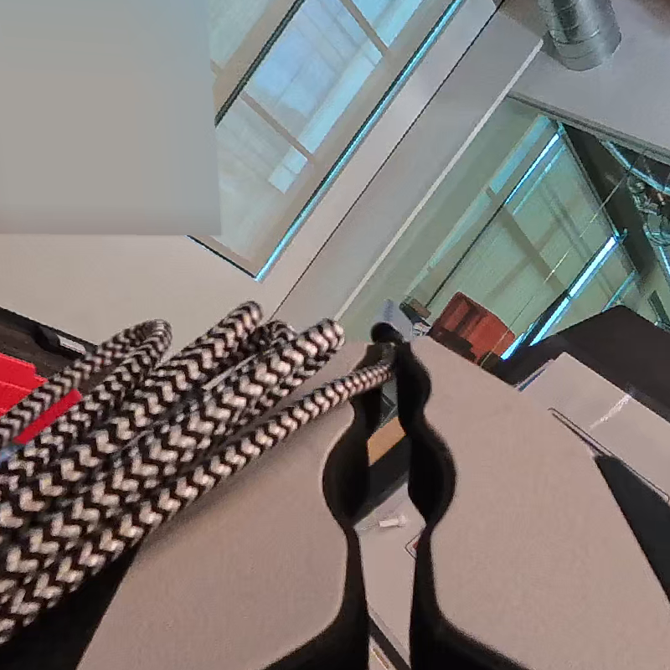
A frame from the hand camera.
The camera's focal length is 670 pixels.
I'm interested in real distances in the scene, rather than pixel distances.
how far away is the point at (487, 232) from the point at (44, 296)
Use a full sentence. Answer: The 3D distance between the point at (44, 296) and the point at (487, 232) comes to 2.98 m.
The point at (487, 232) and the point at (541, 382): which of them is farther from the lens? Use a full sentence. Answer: Depth comparison of the point at (487, 232) and the point at (541, 382): the farther is the point at (487, 232).
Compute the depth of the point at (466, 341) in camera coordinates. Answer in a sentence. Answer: The distance from the camera to the point at (466, 341) comes out to 4.42 m.
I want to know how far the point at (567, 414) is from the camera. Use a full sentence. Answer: In camera coordinates, the point at (567, 414) has a depth of 0.57 m.
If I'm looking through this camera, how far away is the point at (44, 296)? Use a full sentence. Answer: The point at (44, 296) lies at roughly 3.20 m from the camera.
